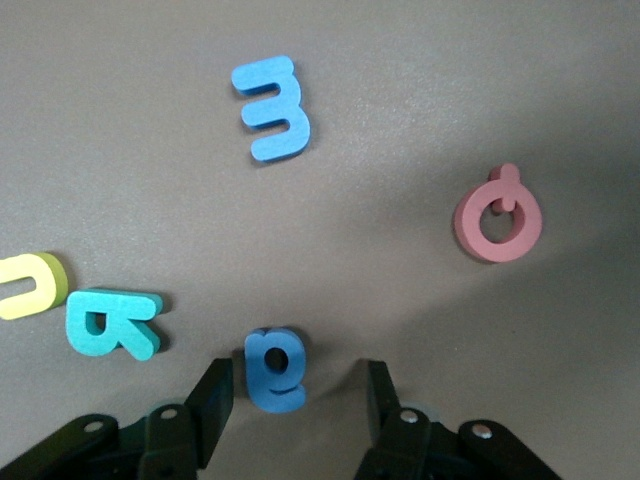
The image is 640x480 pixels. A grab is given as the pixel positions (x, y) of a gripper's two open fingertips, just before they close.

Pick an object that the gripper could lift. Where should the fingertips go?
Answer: [[218, 128], [330, 96]]

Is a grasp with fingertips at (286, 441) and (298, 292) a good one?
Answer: Yes

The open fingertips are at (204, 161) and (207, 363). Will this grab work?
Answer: No

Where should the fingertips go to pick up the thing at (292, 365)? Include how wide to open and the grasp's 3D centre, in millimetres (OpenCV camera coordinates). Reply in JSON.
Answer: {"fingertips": [[221, 368], [331, 365]], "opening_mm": 45, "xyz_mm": [-19, 50, 158]}

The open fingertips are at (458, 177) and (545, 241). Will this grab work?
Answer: Yes

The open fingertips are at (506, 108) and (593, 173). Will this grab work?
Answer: No

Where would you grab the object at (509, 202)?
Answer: [[491, 287], [493, 137]]

